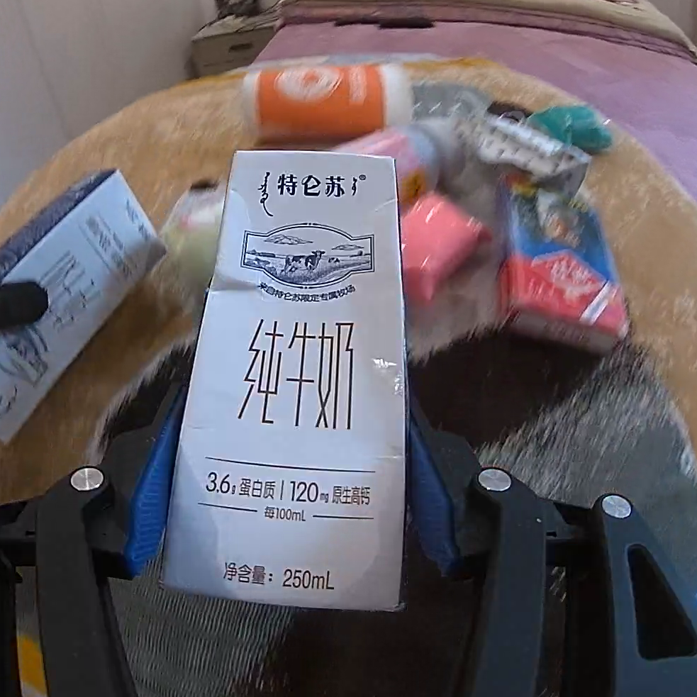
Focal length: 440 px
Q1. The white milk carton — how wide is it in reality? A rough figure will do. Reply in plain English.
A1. To grasp the white milk carton, the gripper must open about 2 inches.

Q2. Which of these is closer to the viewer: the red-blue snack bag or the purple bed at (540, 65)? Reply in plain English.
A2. Out of the red-blue snack bag and the purple bed, closest to the camera is the red-blue snack bag.

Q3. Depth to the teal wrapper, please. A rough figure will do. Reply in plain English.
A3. The teal wrapper has a depth from the camera of 9 inches.

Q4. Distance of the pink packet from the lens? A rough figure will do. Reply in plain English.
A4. In this image, the depth of the pink packet is roughly 8 inches.

